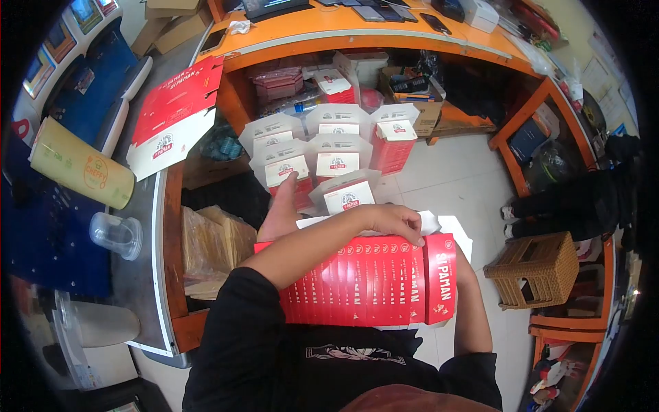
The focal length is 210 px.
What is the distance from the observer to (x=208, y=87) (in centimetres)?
40.4

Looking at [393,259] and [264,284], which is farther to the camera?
[393,259]

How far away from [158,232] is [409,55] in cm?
166.9

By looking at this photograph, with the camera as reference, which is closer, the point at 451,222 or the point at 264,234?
the point at 451,222

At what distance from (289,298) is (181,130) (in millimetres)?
429

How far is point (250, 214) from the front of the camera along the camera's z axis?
3.868 ft

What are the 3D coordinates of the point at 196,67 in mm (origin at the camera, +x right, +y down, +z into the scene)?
(-385, -409, 447)

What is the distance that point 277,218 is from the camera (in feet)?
1.862

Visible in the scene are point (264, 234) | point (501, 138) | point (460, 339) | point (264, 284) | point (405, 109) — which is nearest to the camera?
point (264, 284)

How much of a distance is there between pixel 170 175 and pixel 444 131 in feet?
4.593

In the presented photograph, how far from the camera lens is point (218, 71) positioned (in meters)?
0.419

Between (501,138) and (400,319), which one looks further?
(501,138)

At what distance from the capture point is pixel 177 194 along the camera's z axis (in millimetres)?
408

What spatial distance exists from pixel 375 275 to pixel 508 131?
1.549 meters

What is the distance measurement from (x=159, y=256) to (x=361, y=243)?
39.5cm

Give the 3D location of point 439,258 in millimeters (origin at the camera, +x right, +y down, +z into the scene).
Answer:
(211, 99, 342)

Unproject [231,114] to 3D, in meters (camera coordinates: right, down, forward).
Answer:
(-0.358, -0.342, 0.701)

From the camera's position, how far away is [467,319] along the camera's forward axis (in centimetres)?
32.4

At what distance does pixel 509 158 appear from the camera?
40.94 inches

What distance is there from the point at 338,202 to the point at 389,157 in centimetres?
39.4

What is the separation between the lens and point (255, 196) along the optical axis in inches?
45.22

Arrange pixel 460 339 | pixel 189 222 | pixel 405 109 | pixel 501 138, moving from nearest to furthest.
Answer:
pixel 460 339 → pixel 189 222 → pixel 405 109 → pixel 501 138

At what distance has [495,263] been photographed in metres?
0.949
